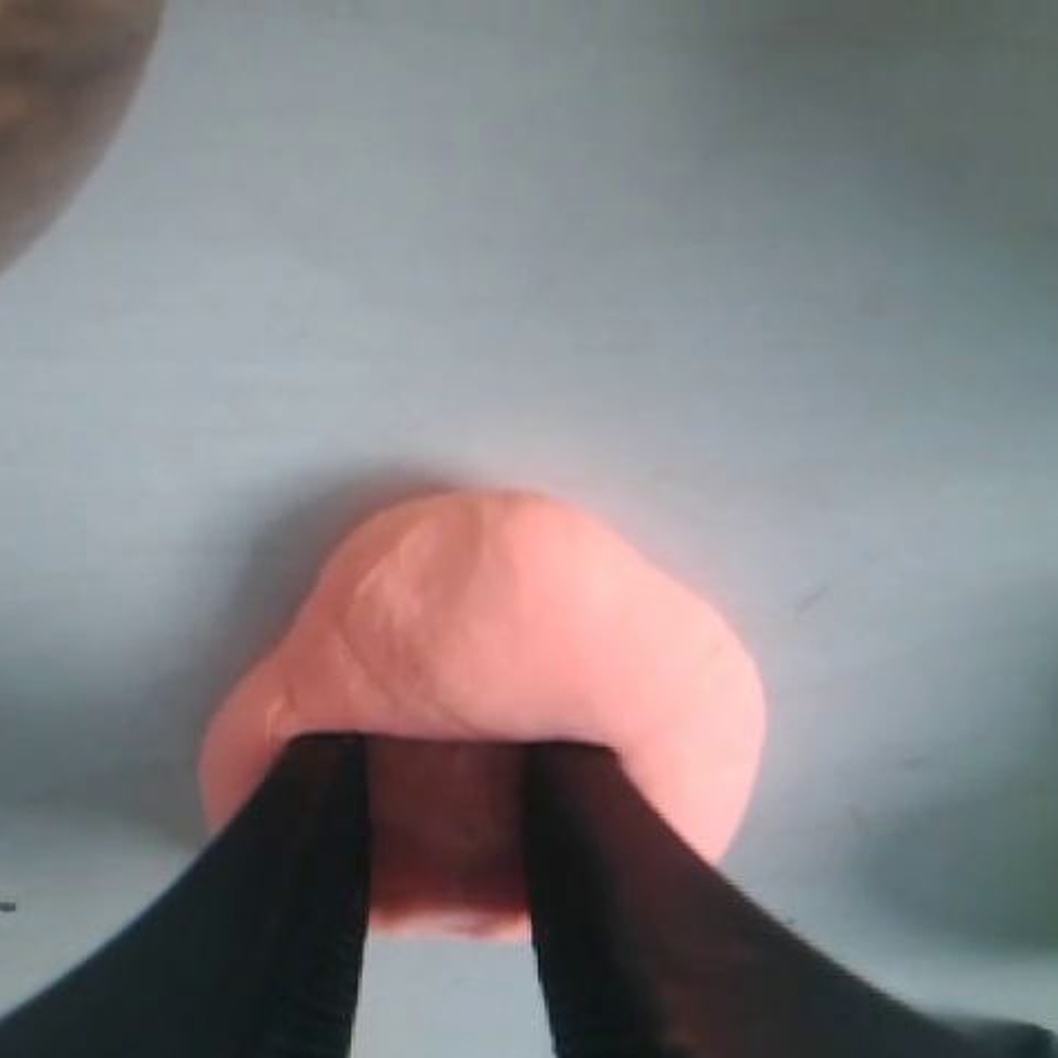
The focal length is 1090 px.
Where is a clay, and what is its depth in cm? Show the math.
Position in the image: (474, 623)
Edges: (374, 914), (636, 555)
Size in the image = sqrt((636 - 374)^2 + (914 - 555)^2) = 444 px
True size ≈ 4.8 cm
Depth = focal length * true size / size in the image = 1090 * 4.8 / 444 = 11.8 cm
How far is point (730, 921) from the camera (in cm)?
7.7
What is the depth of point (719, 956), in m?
0.072
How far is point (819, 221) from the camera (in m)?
0.107
